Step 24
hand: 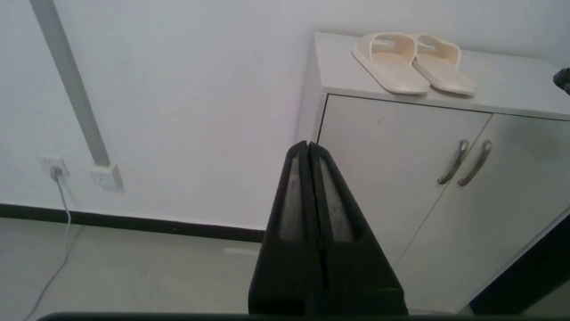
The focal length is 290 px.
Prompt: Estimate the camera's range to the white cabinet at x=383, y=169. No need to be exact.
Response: 16 inches.

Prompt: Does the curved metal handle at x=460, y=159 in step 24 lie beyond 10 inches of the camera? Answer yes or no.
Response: Yes.

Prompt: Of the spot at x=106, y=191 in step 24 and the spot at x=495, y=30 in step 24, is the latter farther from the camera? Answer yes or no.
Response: No.

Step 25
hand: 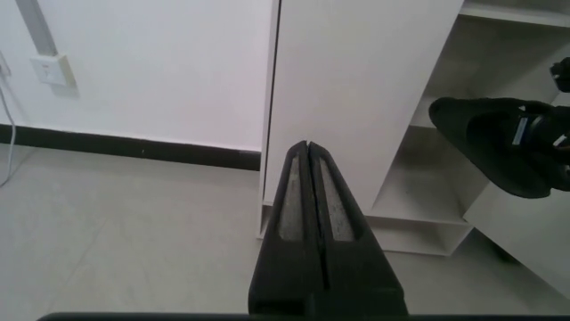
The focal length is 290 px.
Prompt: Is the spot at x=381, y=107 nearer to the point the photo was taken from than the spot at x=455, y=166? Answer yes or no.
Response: Yes.

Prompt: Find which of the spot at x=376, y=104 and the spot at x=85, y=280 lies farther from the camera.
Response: The spot at x=85, y=280.

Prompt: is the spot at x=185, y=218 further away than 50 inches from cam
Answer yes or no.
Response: No.

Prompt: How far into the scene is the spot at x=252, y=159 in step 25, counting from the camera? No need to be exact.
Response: 28 inches.

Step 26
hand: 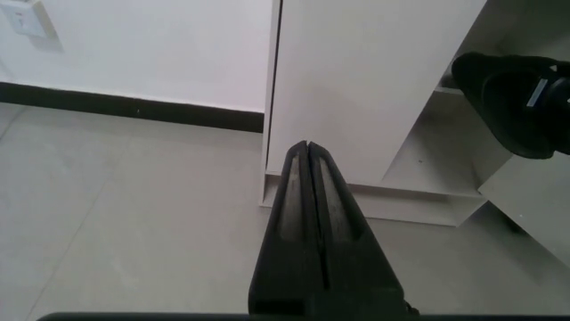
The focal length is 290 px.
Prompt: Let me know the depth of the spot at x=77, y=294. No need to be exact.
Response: 18 inches.

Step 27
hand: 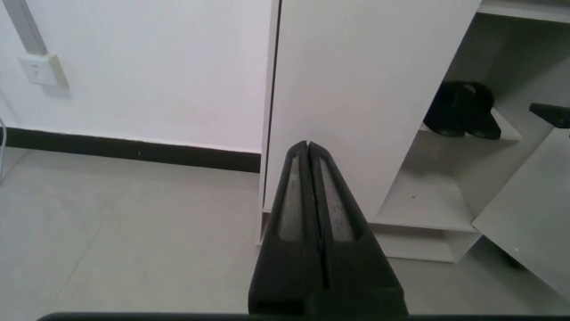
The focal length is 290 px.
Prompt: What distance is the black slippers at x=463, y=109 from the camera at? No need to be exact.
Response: 18 inches.

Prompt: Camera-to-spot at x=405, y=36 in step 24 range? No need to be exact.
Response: 15 inches.

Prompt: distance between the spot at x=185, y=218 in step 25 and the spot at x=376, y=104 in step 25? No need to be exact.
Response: 18 inches.

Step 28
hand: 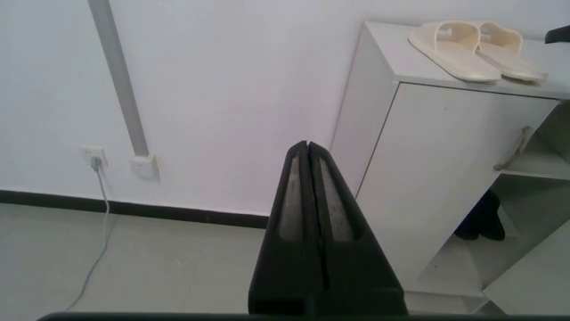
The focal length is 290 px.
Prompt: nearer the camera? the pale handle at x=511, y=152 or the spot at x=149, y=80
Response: The pale handle at x=511, y=152.

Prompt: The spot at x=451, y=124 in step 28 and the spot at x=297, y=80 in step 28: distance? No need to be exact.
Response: 12 inches.

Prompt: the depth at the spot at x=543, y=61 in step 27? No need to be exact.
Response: 17 inches.

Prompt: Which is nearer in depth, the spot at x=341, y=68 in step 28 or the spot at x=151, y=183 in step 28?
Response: The spot at x=341, y=68 in step 28.

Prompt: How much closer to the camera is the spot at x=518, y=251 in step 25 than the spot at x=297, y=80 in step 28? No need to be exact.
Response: 6 inches.

